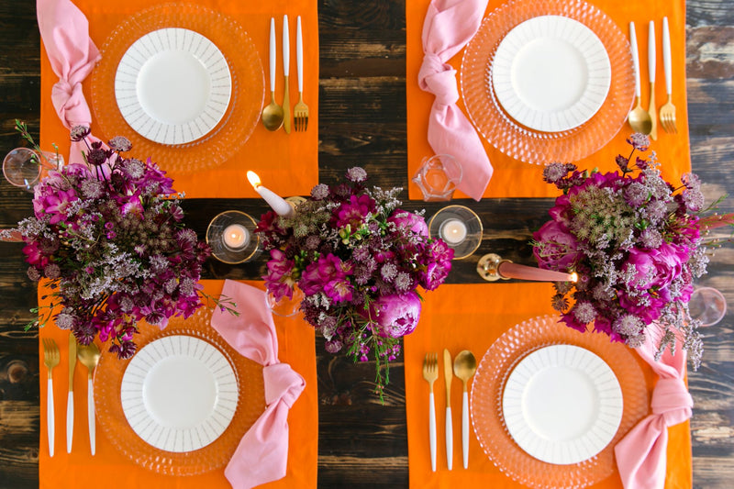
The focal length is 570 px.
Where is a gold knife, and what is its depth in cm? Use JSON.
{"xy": [449, 407], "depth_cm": 103.5}
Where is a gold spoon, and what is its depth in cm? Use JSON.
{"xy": [464, 375], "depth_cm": 103.9}
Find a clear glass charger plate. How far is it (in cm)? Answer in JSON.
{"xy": [494, 404], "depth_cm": 102.8}
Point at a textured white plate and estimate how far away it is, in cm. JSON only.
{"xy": [562, 404], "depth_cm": 102.7}
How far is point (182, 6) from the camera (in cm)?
104.0
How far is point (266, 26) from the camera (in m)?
1.060
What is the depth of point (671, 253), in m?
0.800
